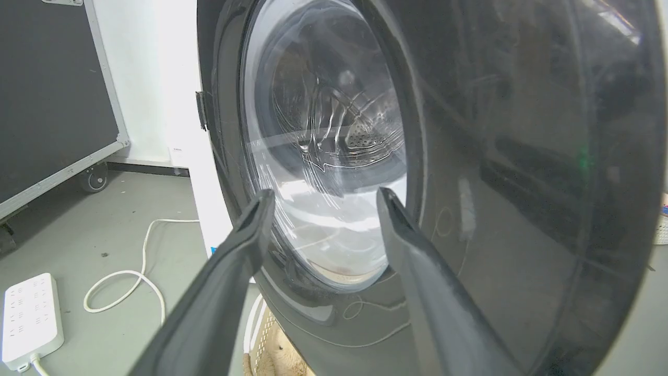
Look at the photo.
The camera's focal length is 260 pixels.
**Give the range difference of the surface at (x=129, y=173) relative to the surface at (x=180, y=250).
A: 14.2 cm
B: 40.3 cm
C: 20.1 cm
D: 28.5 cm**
B: 40.3 cm

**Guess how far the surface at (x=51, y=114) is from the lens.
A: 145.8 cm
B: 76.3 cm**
B: 76.3 cm

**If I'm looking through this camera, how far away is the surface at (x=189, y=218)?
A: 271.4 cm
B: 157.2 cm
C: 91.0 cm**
C: 91.0 cm

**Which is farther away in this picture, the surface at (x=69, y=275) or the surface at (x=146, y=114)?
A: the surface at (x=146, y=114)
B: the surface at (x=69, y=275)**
A: the surface at (x=146, y=114)

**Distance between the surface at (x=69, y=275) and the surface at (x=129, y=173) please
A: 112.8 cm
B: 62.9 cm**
B: 62.9 cm

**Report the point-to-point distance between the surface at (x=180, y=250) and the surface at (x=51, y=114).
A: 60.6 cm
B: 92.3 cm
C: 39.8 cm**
A: 60.6 cm

